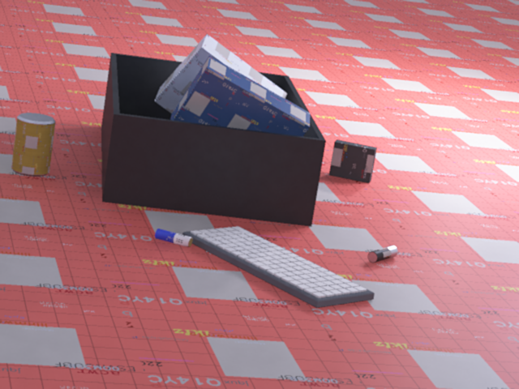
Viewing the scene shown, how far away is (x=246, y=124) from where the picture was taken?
2962mm

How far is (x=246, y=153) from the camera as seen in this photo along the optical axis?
291.7 cm

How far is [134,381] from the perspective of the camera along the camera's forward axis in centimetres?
211.2

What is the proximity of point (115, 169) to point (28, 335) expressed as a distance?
0.73m

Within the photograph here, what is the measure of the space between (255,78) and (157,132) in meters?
0.46

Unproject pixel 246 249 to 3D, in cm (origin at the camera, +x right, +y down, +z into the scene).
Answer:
(-2.2, 9.5, 271.1)

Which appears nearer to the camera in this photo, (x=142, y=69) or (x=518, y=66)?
(x=142, y=69)

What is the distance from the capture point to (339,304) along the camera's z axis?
2.55 m

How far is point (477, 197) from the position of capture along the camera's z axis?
3.39 metres

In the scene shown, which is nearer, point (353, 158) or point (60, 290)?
point (60, 290)

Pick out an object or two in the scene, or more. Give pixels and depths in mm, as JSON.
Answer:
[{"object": "box", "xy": [353, 161], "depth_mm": 3357}, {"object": "keyboard", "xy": [279, 267], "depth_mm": 2641}]

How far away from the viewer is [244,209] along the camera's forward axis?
294.7 cm

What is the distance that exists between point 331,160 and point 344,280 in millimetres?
777

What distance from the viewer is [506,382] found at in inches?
91.53

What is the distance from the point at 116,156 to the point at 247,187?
253 mm

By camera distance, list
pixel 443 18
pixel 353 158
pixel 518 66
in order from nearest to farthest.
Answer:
pixel 353 158, pixel 518 66, pixel 443 18

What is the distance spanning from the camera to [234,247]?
106.66 inches

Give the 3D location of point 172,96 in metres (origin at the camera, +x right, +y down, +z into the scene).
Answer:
(-0.185, -0.209, 3.316)
